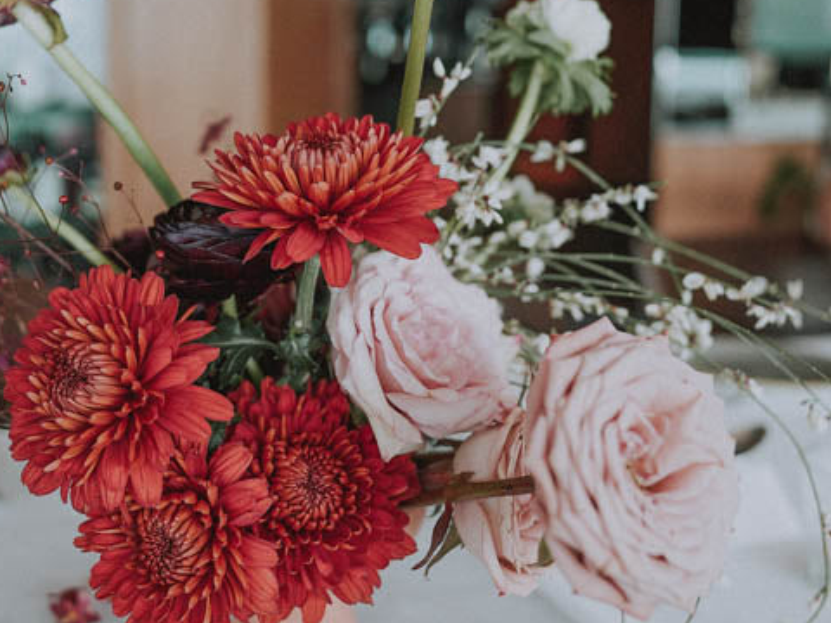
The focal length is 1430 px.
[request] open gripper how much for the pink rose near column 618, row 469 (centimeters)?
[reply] 8.8 cm
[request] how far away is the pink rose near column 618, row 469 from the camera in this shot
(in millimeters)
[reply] 436 mm
